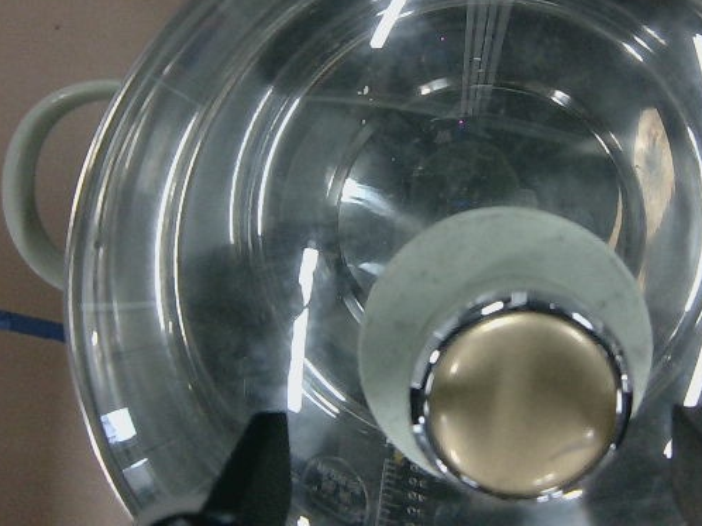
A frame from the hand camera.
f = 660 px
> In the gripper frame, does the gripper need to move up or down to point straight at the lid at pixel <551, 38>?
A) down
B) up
B
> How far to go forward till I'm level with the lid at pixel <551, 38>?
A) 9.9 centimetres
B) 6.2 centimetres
A
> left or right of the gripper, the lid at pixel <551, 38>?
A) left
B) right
B
